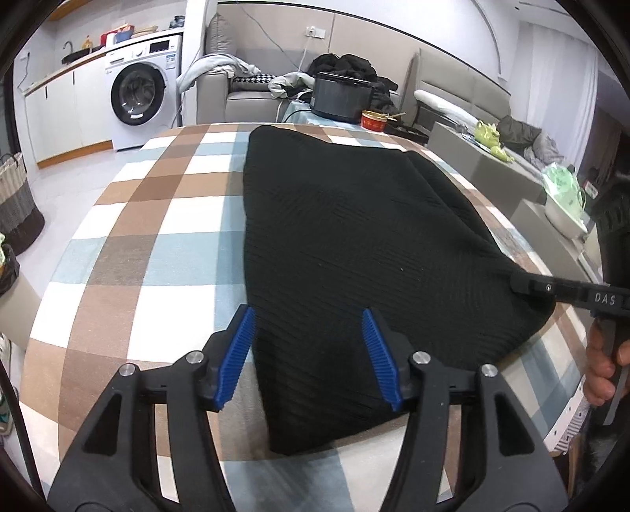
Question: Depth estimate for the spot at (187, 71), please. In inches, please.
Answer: 44.4 inches

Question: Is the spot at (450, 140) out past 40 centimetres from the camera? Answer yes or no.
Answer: Yes

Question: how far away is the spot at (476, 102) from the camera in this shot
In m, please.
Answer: 2.373 metres

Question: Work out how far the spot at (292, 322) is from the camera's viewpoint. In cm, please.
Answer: 16.4 centimetres

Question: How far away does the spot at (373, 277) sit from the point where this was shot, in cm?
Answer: 20.4 centimetres

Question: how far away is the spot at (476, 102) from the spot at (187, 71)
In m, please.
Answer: 3.555 metres

